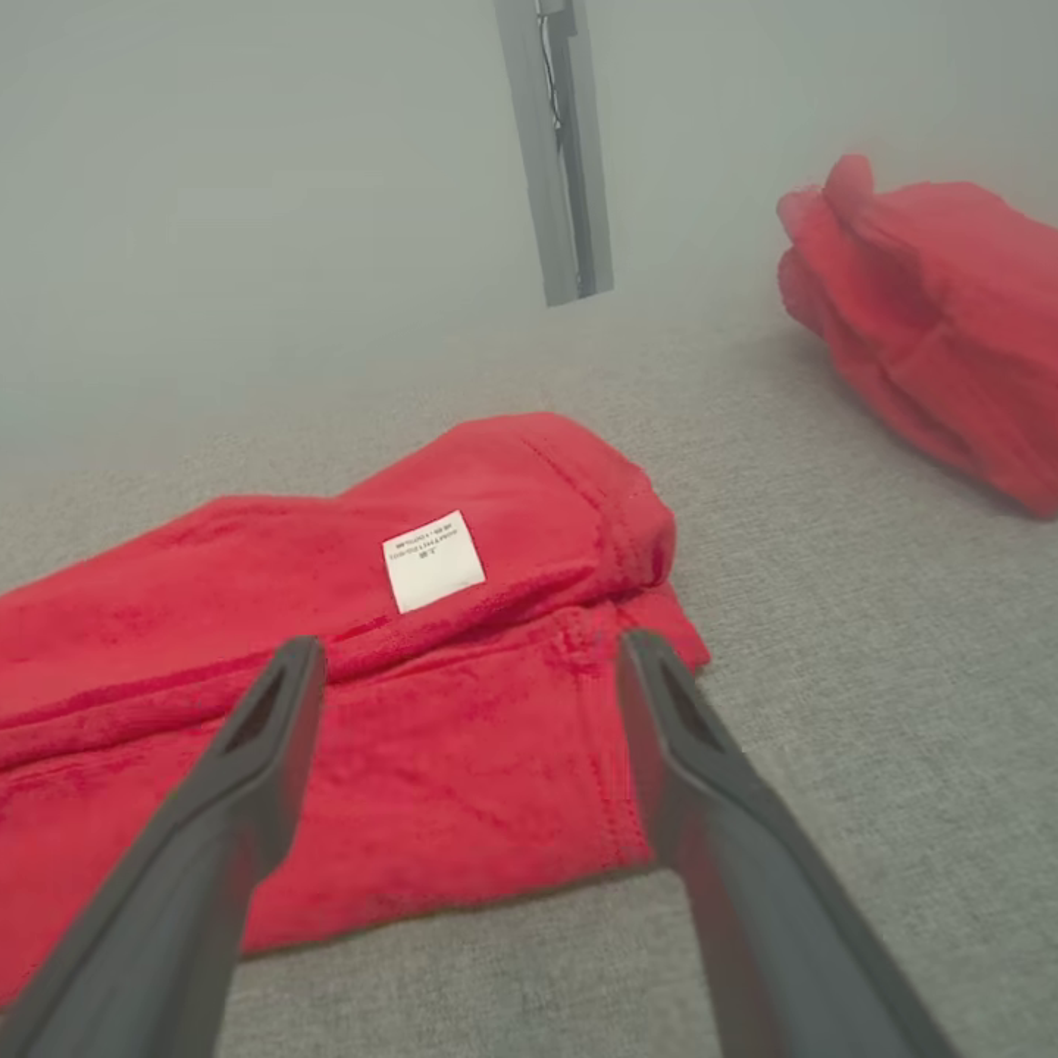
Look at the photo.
**The red cloth @ (1024, 340) is the target. Which way does the white tag have to move in the image to reach it, right or left?**
Right

**For moving the white tag to the red cloth @ (1024, 340), state the direction in the image: up or down.**
Up

**Is the white tag narrow enough to fit in the gripper, which opens to 0.01 m?**
No

